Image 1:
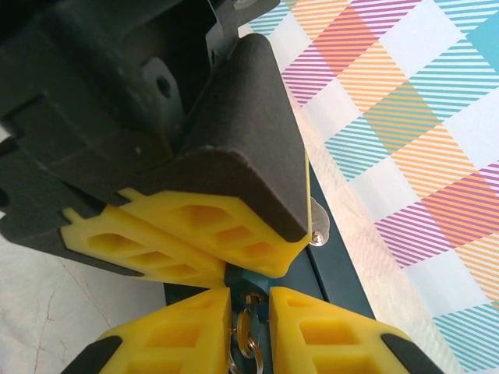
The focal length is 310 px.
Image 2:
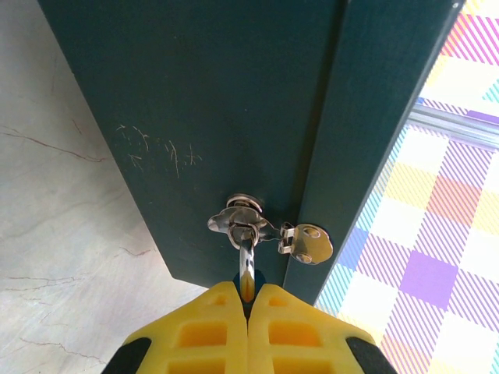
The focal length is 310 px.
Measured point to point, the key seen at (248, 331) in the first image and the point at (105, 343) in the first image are 4.1 cm apart.
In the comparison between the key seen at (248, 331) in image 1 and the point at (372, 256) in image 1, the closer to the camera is the key seen at (248, 331) in image 1.
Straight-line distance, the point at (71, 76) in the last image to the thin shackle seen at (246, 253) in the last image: 7.9 cm.
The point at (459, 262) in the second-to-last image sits 46.6 cm from the camera.
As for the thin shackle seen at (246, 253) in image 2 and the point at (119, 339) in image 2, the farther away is the point at (119, 339) in image 2.
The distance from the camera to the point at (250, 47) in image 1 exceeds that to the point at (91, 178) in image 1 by 3.1 cm.
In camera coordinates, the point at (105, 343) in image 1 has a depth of 6.2 cm.
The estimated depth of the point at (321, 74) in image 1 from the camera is 57.6 cm.
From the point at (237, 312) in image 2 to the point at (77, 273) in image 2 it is 9.4 cm.
